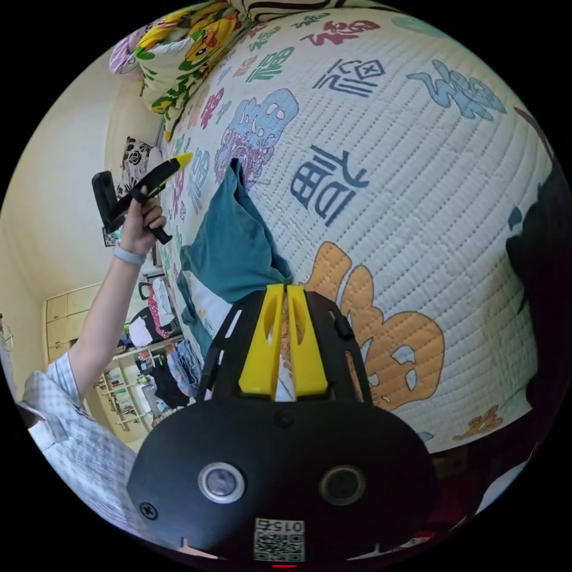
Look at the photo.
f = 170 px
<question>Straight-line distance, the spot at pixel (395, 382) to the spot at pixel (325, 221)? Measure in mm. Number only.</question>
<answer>156</answer>
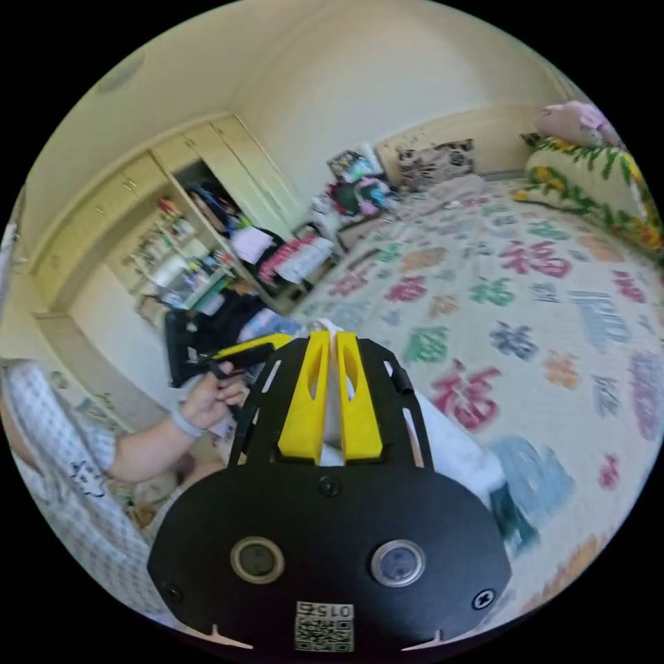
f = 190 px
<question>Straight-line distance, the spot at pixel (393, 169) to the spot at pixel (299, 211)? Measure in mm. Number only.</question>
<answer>1540</answer>
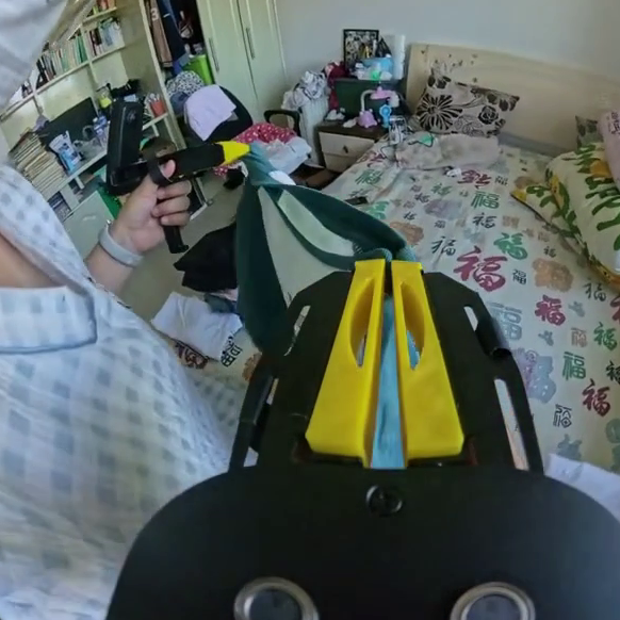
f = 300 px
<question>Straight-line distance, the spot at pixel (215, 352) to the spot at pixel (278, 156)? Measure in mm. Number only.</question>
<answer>1331</answer>
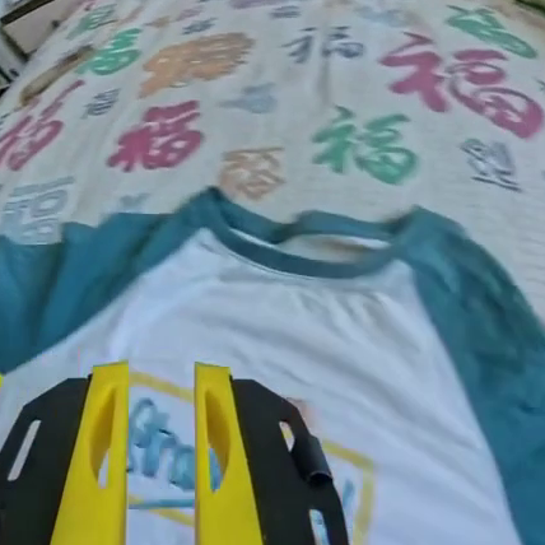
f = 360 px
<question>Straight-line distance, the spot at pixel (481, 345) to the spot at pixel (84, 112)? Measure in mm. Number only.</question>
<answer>599</answer>
